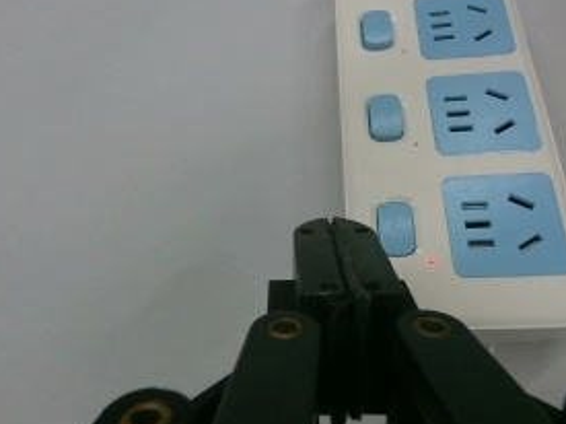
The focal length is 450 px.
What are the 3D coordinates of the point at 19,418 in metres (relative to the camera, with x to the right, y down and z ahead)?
(-0.095, 0.074, 0.160)

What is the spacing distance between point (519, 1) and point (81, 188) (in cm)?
22.4

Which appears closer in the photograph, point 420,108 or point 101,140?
point 420,108

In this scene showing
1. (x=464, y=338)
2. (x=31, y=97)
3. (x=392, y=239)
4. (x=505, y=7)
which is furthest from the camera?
(x=31, y=97)

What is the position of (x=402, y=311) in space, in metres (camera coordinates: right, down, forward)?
(0.021, 0.018, 0.079)

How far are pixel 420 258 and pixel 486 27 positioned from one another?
0.099 metres

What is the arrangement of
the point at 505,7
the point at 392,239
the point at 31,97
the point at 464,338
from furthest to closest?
the point at 31,97 > the point at 505,7 > the point at 392,239 > the point at 464,338

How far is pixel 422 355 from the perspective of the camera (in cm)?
6.4

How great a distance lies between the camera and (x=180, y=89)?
21.8cm

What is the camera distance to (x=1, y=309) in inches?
7.07

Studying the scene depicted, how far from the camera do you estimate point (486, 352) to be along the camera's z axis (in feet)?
0.211

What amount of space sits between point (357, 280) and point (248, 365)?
2.9cm

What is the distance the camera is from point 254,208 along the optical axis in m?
0.184

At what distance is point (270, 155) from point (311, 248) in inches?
4.01

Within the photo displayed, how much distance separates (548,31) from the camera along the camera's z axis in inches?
8.02

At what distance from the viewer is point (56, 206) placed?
19.8 cm

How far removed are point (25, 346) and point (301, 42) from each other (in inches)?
7.06

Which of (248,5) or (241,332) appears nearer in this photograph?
(241,332)

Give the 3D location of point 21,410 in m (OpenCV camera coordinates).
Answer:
(-0.095, 0.072, 0.161)

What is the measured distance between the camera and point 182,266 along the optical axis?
177 millimetres

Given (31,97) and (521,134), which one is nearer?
(521,134)

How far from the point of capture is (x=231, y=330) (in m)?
0.163
